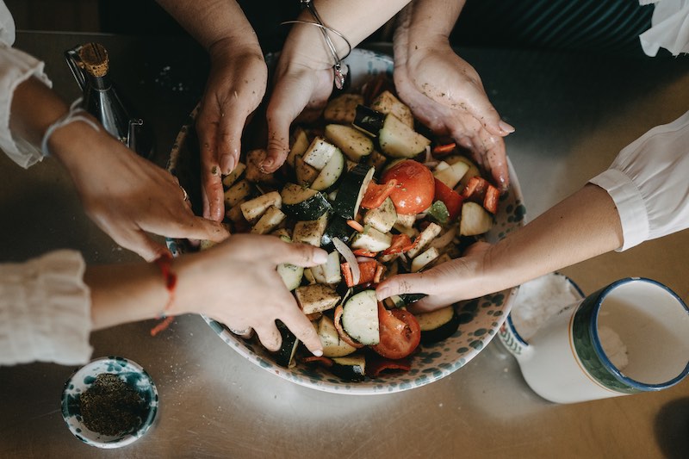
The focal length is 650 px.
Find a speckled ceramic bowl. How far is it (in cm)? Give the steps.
Pixel: (429, 356)
Edges: (176, 142), (475, 354)
Span in pixels = sqrt((475 - 176)^2 + (354 - 142)^2) = 367 px
Real span: about 41.6 cm
Distance from the camera = focal length * real span / span in pixels = 650 * 41.6 / 367 = 73.7 cm
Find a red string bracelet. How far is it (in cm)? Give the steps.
Pixel: (170, 289)
Edges: (163, 330), (168, 253)
Span in pixels = sqrt((168 - 163)^2 + (330 - 253)^2) = 77 px
Real span: about 6.6 cm
Distance from the camera = focal length * real span / span in pixels = 650 * 6.6 / 77 = 55.7 cm
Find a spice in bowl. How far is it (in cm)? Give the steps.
Pixel: (109, 402)
Edges: (63, 416), (156, 389)
Span in pixels = sqrt((156 - 63)^2 + (416 - 389)^2) = 97 px
Real span: about 10.6 cm
Distance from the camera = focal length * real span / span in pixels = 650 * 10.6 / 97 = 71.0 cm
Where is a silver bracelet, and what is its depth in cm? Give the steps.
Pixel: (65, 121)
Edges: (40, 144), (85, 110)
Span in pixels = sqrt((85 - 40)^2 + (144 - 110)^2) = 56 px
Real span: about 5.3 cm
Distance from the camera = focal length * real span / span in pixels = 650 * 5.3 / 56 = 61.5 cm
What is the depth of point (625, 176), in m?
0.683
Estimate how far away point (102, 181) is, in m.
0.611
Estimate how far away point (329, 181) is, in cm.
76.0
